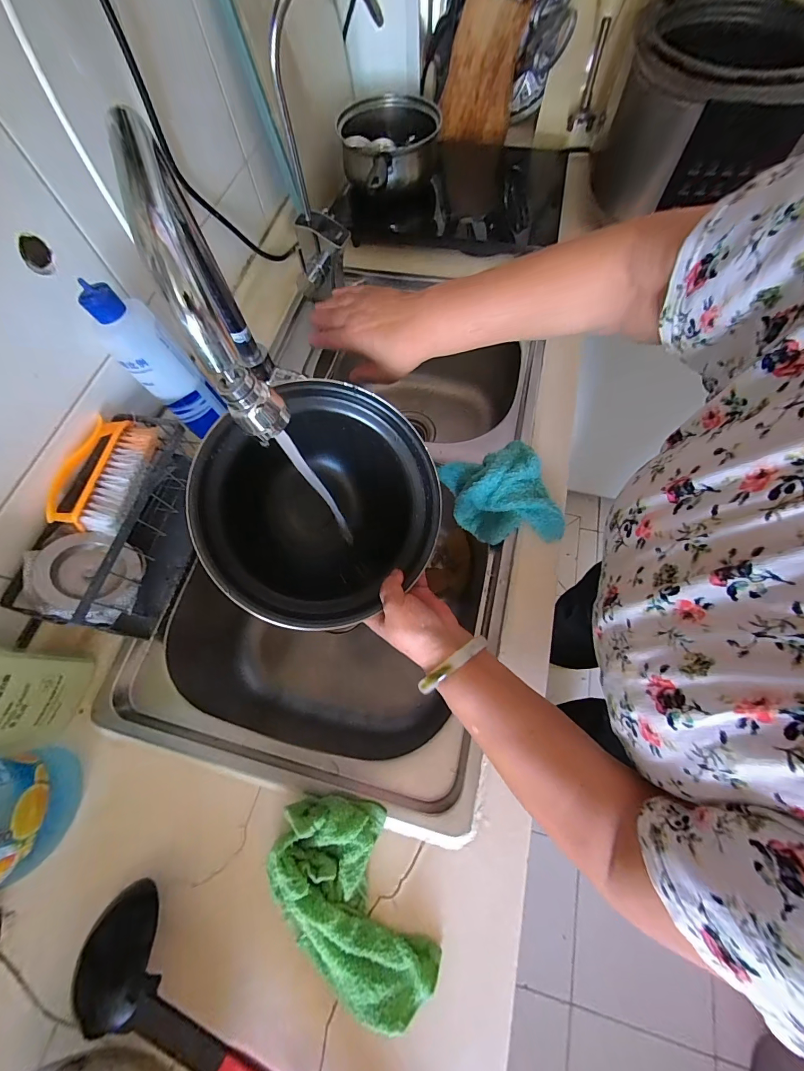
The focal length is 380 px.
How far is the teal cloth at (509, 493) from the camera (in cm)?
49.6
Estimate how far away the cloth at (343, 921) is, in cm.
32.7
